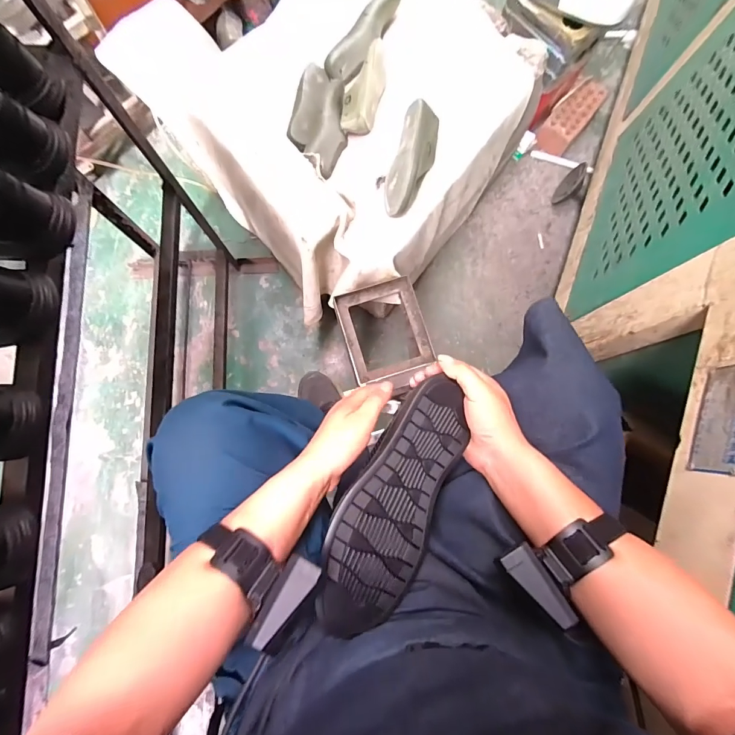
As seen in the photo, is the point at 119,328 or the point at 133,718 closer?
the point at 133,718

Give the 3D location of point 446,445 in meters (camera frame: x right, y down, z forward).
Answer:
(0.084, 0.083, 0.404)

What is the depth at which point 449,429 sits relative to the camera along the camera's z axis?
409 mm

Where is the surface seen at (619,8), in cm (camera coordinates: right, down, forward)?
(62.5, -89.2, 94.6)

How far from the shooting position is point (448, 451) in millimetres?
403

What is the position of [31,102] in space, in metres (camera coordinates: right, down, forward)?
(-0.423, -0.334, 0.481)

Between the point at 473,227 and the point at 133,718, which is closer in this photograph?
the point at 133,718

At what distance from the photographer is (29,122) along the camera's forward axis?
443mm

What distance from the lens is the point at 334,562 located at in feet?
1.16

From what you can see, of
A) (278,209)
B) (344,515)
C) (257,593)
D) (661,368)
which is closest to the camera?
(257,593)

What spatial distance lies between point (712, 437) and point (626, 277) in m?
0.42

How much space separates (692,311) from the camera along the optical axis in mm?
538

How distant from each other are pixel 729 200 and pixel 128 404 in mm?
1405

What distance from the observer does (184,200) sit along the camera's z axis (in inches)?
33.32

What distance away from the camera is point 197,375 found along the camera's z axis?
114.7 centimetres

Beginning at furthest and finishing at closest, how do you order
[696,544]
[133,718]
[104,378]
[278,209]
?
[104,378] > [278,209] > [696,544] > [133,718]

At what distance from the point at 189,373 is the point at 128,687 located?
0.99m

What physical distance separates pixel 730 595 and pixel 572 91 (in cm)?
147.0

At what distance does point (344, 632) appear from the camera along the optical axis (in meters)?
0.36

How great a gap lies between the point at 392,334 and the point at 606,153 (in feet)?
2.61

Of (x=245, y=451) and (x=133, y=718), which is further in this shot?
(x=245, y=451)

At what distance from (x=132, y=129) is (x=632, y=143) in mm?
1116

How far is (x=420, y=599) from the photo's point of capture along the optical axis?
1.233 feet
